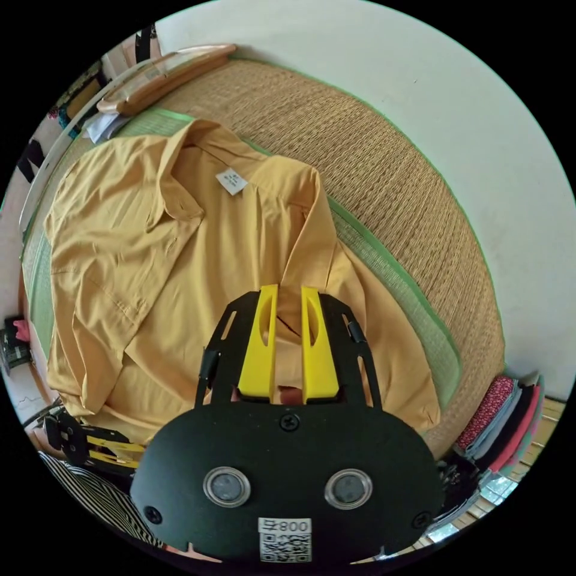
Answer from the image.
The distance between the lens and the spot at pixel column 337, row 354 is 2.8 in.
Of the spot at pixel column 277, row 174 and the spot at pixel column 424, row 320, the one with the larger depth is the spot at pixel column 424, row 320.
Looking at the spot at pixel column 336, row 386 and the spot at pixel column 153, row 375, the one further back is the spot at pixel column 153, row 375.
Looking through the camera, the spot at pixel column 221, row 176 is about 7.2 in away.
